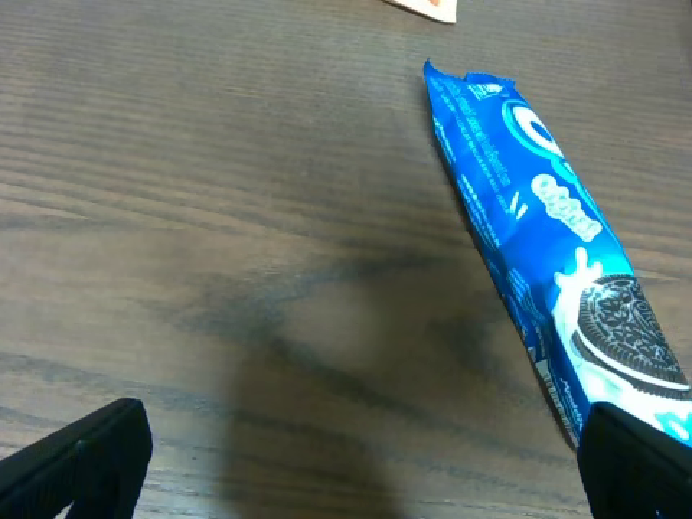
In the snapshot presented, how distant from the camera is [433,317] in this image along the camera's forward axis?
19.8cm

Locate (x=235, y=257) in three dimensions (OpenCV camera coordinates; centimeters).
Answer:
(-4.8, -0.1, 20.7)

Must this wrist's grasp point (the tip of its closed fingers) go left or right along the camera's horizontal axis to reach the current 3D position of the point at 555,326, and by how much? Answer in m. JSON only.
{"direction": "right", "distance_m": 0.072}

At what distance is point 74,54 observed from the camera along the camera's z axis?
0.248 meters

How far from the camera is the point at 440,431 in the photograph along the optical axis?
18.1cm

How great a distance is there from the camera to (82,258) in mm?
207

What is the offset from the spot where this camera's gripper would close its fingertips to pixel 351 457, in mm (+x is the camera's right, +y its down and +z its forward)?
(0, 42, 83)

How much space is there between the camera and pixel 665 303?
0.201 m

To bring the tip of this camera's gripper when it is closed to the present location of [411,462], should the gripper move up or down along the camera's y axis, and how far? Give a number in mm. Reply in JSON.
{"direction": "down", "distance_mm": 44}

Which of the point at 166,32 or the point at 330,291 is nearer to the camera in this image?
the point at 330,291

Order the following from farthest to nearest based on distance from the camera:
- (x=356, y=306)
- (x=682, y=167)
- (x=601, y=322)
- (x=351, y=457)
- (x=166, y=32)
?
1. (x=166, y=32)
2. (x=682, y=167)
3. (x=356, y=306)
4. (x=351, y=457)
5. (x=601, y=322)

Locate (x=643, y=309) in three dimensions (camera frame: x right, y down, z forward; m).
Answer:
(0.103, 0.017, 0.157)

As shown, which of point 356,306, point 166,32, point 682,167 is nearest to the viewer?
point 356,306

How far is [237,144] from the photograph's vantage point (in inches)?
8.99

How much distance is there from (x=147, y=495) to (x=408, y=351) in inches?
4.41

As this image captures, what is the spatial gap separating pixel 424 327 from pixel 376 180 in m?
0.073

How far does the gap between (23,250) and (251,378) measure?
11.7cm

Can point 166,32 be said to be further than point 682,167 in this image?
Yes

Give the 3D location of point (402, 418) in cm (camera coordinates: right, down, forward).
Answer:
(2.3, 6.3, 18.3)

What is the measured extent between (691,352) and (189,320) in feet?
0.698

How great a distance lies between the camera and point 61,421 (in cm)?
18.2

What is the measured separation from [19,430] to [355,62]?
224 millimetres

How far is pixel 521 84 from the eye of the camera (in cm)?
24.4

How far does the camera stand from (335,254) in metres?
0.208

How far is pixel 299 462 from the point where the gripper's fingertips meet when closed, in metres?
0.095

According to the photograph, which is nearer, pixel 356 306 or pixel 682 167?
pixel 356 306

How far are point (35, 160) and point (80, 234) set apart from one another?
48 millimetres
